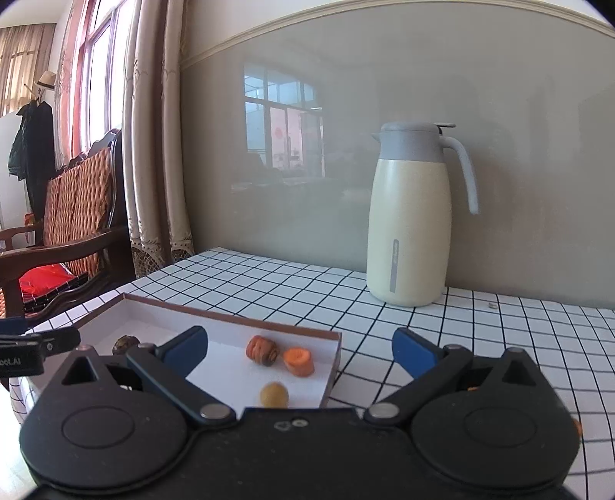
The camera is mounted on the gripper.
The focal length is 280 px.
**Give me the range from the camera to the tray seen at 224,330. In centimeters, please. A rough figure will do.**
Estimated at 33 centimeters.

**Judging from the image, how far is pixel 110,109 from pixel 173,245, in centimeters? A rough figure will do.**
112 centimeters

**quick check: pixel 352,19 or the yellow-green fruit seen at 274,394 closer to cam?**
The yellow-green fruit seen at 274,394, it seems.

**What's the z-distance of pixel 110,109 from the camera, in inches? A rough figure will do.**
45 inches or so.

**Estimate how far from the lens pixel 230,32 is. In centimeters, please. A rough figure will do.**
About 56 centimeters from the camera.

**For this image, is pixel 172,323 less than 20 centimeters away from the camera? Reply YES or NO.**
NO

